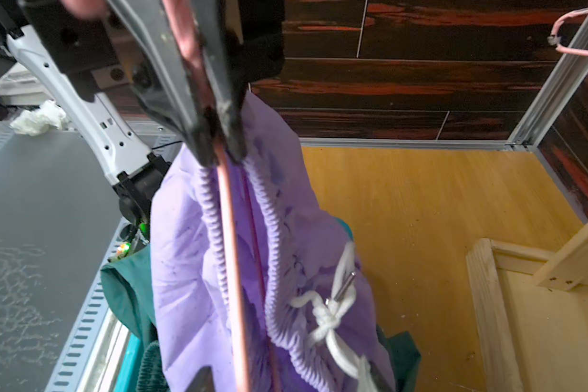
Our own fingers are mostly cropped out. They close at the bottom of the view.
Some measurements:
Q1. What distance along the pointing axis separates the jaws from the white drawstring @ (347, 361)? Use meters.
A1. 0.038

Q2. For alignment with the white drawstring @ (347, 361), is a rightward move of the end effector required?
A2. Yes

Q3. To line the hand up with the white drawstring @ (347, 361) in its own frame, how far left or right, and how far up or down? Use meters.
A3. right 0.030 / down 0.040

